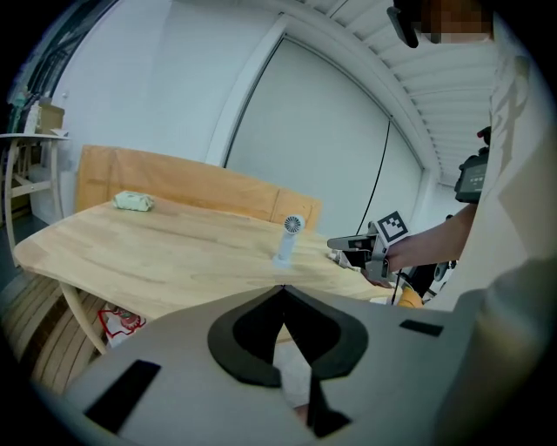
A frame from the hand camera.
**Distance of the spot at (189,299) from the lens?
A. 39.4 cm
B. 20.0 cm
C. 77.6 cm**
B

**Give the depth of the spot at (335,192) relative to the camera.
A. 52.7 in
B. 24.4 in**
A

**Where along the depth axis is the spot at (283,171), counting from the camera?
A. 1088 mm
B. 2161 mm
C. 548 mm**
A

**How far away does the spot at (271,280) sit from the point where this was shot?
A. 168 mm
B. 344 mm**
B

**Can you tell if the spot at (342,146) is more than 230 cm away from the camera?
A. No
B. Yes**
A

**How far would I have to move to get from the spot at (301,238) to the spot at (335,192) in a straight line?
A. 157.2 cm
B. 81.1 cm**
B

